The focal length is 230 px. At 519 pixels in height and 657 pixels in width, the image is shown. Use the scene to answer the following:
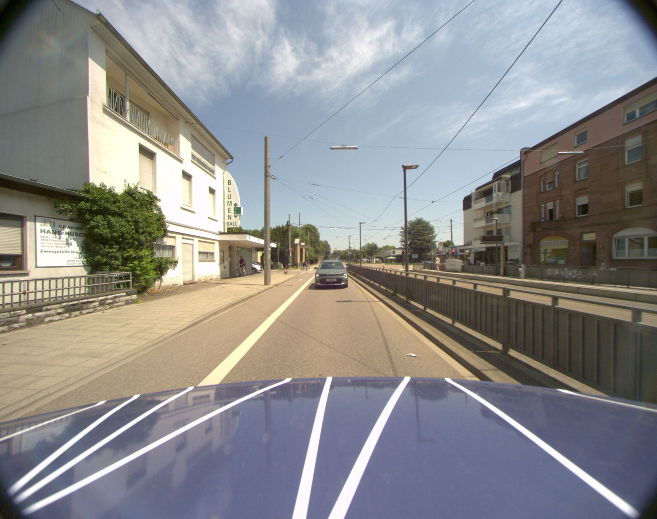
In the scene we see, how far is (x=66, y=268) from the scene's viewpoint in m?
7.39

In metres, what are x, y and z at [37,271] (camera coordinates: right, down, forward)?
(-8.45, 0.27, 6.67)

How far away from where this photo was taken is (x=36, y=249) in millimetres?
6645

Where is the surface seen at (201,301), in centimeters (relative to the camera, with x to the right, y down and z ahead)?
(-507, 157, 910)

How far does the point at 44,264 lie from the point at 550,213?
1607 inches

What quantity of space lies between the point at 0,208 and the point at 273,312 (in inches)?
293

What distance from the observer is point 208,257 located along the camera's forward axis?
1626cm

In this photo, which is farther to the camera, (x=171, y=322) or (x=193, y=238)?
(x=193, y=238)

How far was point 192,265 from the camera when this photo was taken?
14219 mm

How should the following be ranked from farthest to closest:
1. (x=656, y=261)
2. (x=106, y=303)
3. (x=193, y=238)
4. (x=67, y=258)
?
(x=656, y=261), (x=193, y=238), (x=67, y=258), (x=106, y=303)

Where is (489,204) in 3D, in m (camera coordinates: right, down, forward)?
(21.73, -7.80, 31.50)

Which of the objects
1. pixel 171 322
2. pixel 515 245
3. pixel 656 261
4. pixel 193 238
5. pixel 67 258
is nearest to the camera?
pixel 171 322

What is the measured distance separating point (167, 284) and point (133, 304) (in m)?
4.73

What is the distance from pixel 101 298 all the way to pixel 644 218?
32.9 metres

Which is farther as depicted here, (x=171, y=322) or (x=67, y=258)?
(x=67, y=258)

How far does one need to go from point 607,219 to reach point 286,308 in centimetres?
2782

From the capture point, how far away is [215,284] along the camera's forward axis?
15123 millimetres

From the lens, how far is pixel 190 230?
13.8 meters

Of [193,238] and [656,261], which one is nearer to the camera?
[193,238]

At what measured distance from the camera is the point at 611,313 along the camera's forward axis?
302 inches

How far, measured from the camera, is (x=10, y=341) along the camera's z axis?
4.65 metres

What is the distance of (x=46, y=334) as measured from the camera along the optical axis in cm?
510

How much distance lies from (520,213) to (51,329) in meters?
38.6
